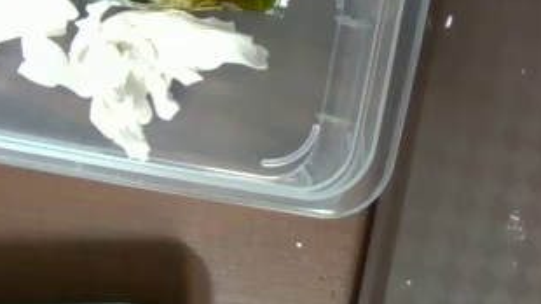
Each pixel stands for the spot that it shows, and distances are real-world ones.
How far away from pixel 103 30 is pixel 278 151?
8.9 centimetres

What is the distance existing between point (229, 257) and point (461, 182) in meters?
0.117

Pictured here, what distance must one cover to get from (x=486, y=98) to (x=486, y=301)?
3.89 inches

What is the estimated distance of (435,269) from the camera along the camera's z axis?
0.263 meters

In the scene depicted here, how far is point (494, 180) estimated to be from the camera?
0.266m

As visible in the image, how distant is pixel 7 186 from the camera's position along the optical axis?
0.270 metres

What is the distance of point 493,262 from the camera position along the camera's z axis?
10.36 inches

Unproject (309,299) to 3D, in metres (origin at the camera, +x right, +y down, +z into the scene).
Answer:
(0.019, 0.070, 0.264)

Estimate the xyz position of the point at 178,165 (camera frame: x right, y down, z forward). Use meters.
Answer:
(-0.041, 0.007, 0.268)

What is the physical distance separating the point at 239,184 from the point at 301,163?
3.0 centimetres

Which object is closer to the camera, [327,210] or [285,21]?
[327,210]

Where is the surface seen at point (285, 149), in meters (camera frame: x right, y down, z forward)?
(0.008, -0.001, 0.268)

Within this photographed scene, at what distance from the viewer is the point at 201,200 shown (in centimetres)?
26.8

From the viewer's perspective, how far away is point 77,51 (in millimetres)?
228

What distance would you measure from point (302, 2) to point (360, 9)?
27 mm

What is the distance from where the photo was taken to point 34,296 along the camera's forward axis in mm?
266

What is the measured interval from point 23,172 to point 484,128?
21.6 centimetres

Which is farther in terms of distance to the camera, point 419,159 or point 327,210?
point 419,159

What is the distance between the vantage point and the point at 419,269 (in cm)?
26.3

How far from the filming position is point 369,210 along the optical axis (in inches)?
10.52
